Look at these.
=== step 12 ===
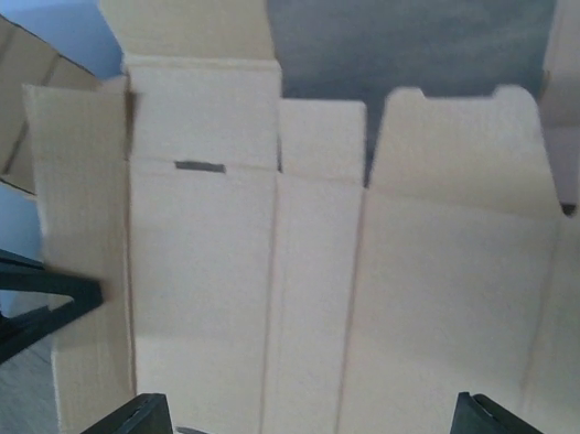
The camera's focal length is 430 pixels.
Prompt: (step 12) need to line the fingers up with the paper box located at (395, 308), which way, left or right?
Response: right

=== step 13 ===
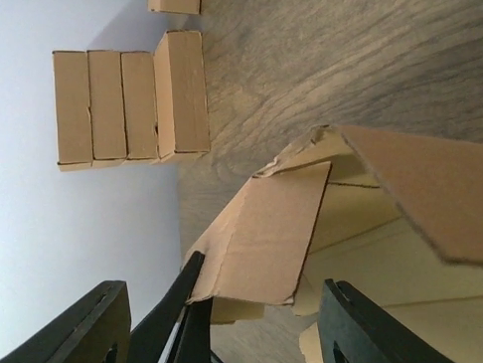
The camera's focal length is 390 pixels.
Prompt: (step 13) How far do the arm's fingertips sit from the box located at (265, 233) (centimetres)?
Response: 3.3 cm

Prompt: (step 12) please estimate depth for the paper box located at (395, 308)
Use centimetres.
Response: 21.5 cm

